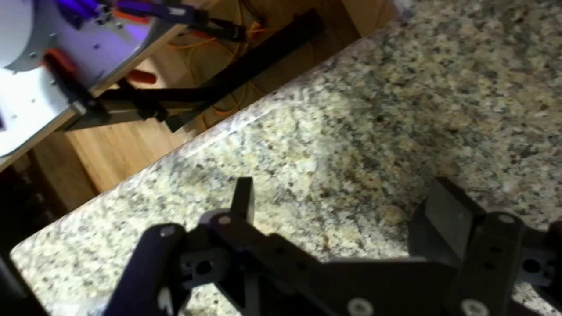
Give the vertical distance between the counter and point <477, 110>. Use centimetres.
0.0 cm.
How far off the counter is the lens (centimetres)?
31.9 cm.
